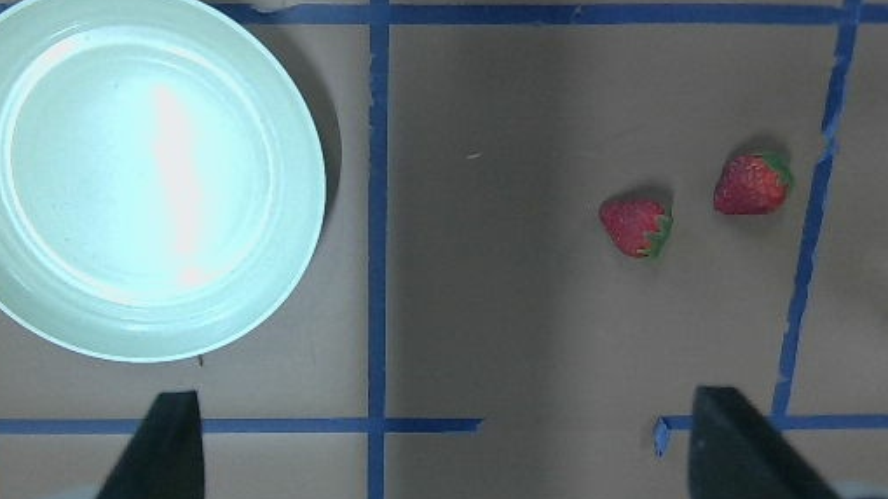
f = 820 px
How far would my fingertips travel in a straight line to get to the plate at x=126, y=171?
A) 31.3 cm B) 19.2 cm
A

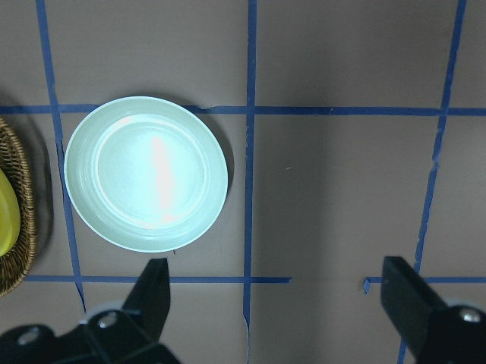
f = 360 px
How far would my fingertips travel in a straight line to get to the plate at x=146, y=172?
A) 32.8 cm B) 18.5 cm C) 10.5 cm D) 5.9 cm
A

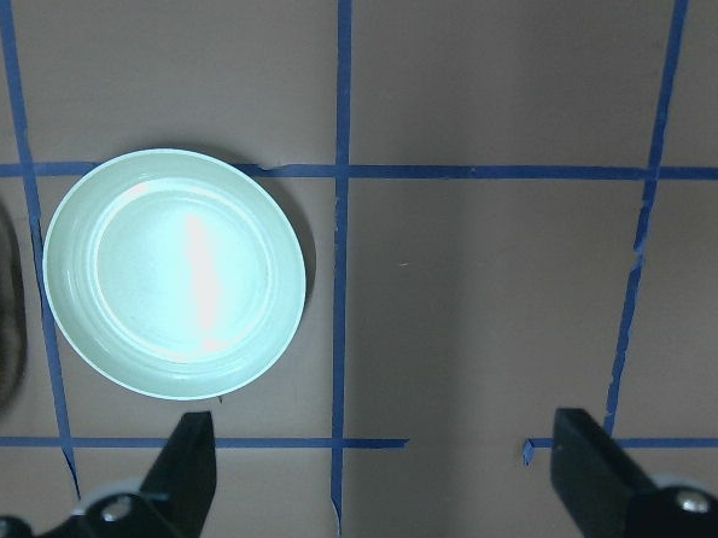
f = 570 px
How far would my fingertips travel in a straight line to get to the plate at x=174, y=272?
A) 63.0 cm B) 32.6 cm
B

